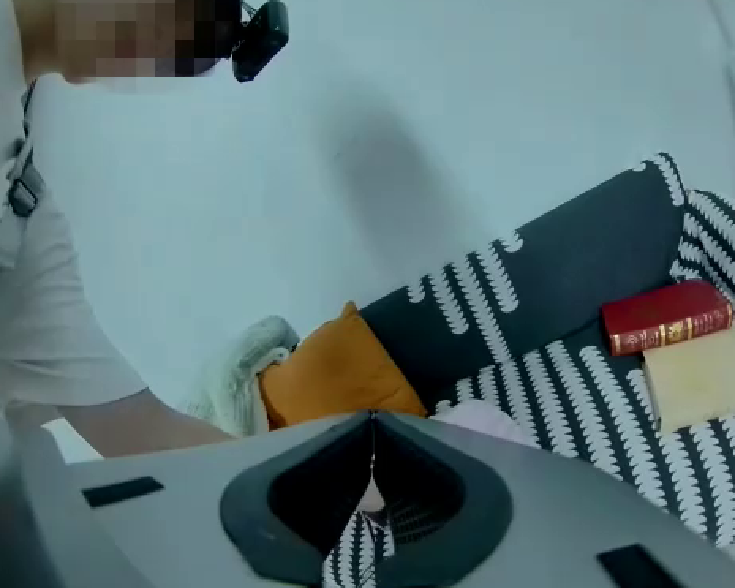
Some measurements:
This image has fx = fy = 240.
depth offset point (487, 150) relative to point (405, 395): -7 inches
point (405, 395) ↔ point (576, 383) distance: 17 inches
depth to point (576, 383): 16 inches
